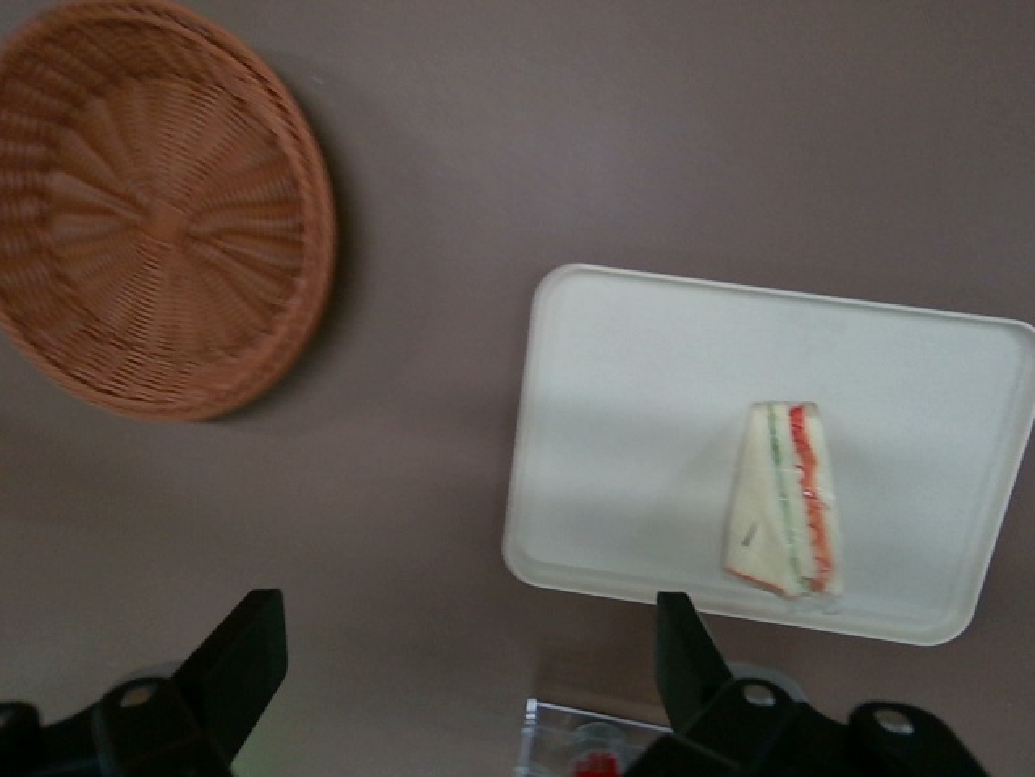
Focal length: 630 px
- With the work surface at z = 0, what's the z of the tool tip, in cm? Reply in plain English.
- I'd estimate 34.2 centimeters.
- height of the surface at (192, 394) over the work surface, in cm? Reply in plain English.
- It's 4.0 centimeters up.
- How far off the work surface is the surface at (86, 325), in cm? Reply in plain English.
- It's 1.7 centimeters up.
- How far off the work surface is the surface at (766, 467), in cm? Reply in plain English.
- Its height is 2.0 centimeters.
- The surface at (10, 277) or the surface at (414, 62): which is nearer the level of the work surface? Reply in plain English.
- The surface at (414, 62) is lower.
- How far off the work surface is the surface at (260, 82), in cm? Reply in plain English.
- It's 5.7 centimeters up.
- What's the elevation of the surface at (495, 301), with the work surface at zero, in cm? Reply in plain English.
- Its height is 0.0 centimeters.
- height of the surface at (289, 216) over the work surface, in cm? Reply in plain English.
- Its height is 1.5 centimeters.
